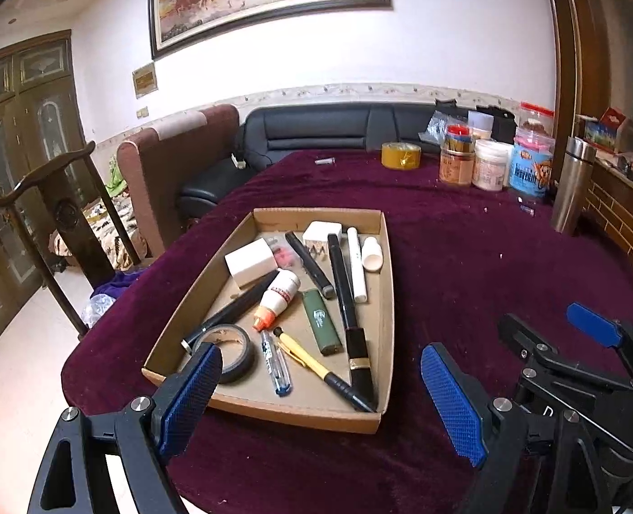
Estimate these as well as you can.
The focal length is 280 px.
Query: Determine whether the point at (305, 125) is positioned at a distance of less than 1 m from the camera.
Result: no
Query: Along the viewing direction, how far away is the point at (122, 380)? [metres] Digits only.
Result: 0.209
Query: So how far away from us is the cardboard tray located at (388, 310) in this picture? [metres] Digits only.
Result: 0.245
